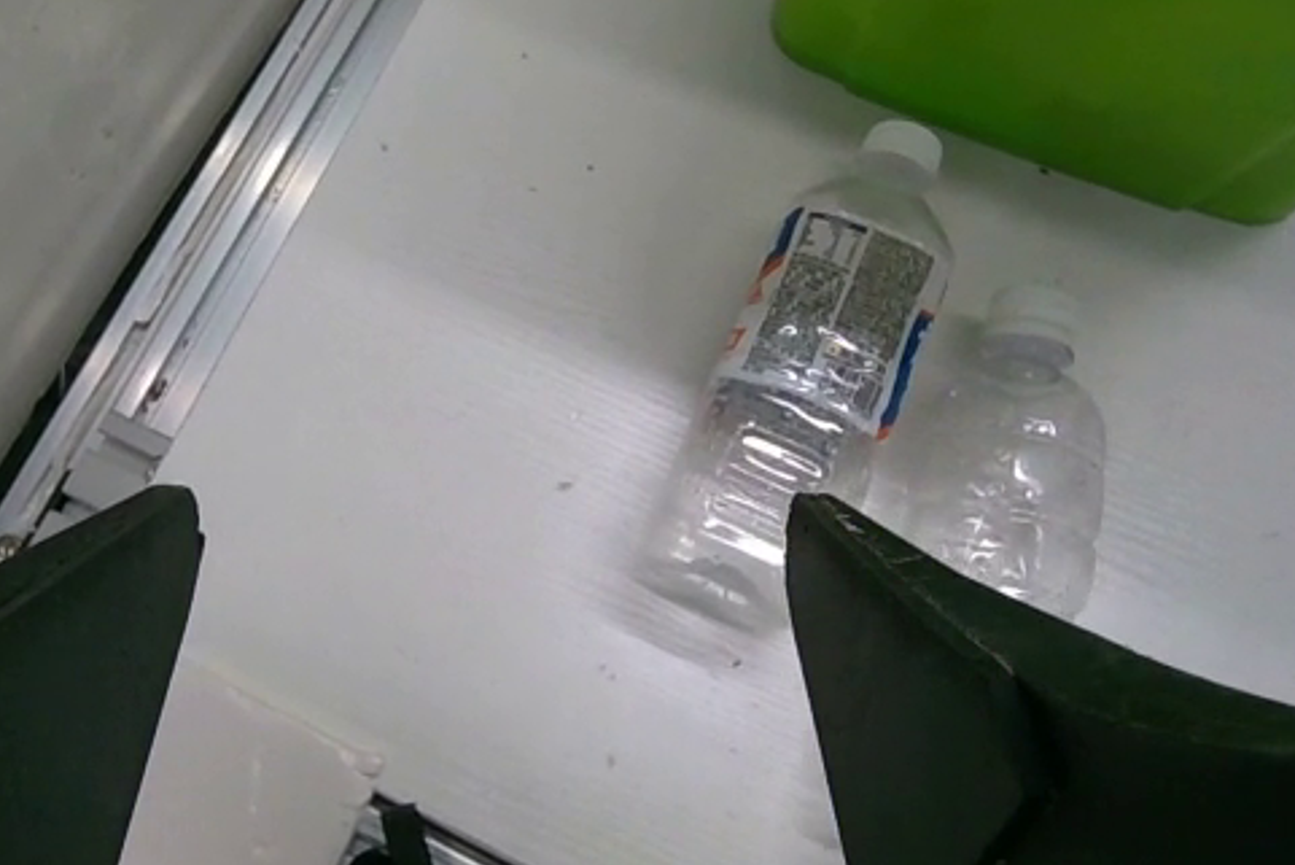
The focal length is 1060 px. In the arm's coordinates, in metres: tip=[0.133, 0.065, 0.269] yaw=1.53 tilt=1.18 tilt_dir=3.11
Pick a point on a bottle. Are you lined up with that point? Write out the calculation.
Bottle: pixel (809, 378)
Going straight down, the gripper lands at: (537, 644)
Offset right in the picture ≈ 0.094 m
Offset up in the picture ≈ 0.083 m
Picture right, in the arm's axes = (cos(yaw), sin(yaw)) = (cos(1.53), sin(1.53)) = (0.041, 0.999)
Picture up, in the arm's axes = (-sin(yaw), cos(yaw)) = (-0.999, 0.041)
Move = offset right · picture right + offset up · picture up = 0.094 · (0.041, 0.999) + 0.083 · (-0.999, 0.041) = (-0.079, 0.097) m
New position = tip + move = (0.133, 0.065) + (-0.079, 0.097) = (0.054, 0.162) m
Distance to move = √((-0.079)² + 0.097²) = 0.125 m
Lined up (within 0.02 m)? 0.125 ≥ 0.02, so no
